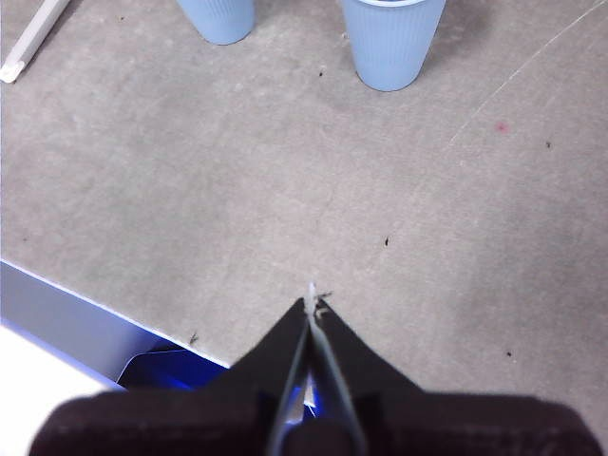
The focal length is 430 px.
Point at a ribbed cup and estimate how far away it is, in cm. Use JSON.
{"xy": [224, 21], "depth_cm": 37.5}
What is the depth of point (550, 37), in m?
0.367
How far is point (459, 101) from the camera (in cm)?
35.9
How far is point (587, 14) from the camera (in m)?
0.370
